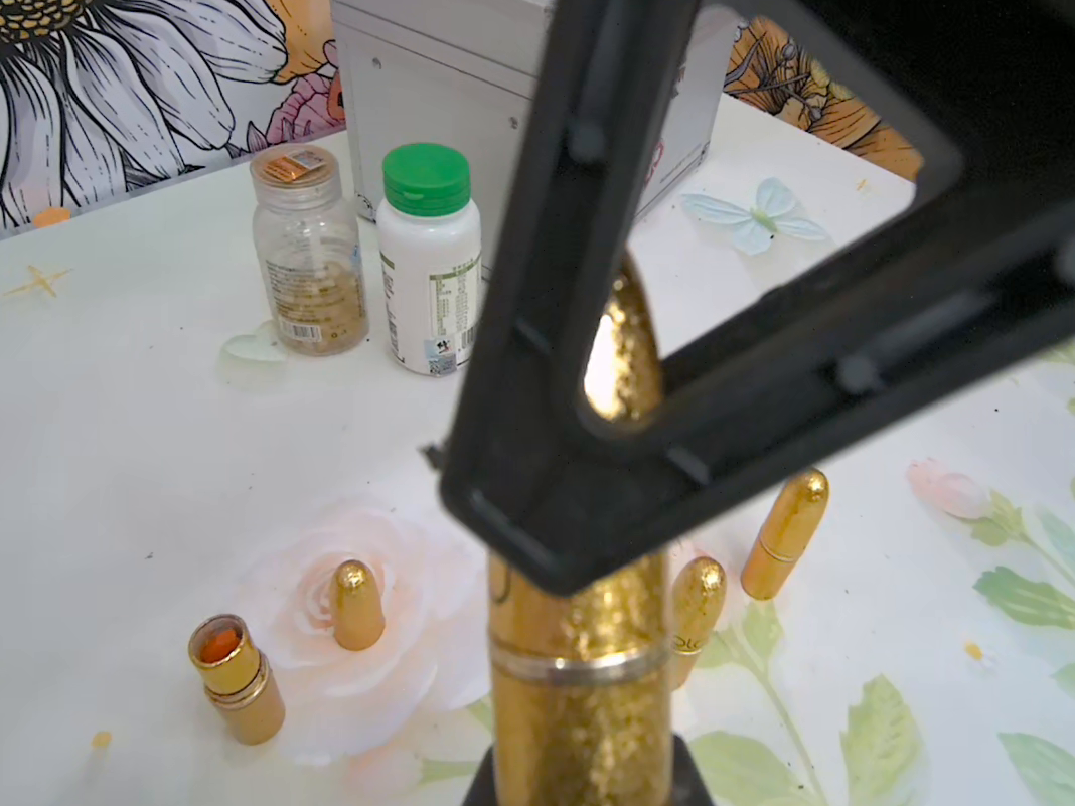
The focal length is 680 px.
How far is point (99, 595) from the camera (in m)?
0.277
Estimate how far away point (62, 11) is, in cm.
41.0
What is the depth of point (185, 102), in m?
0.489
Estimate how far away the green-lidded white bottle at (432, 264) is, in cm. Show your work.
True span: about 11.3 cm
Edges: (420, 143), (444, 374)
Apparent span = sqrt((444 - 420)^2 + (374 - 143)^2) = 232 px
Depth = focal length * true span / apparent span = 680 * 11.3 / 232 = 33.1 cm
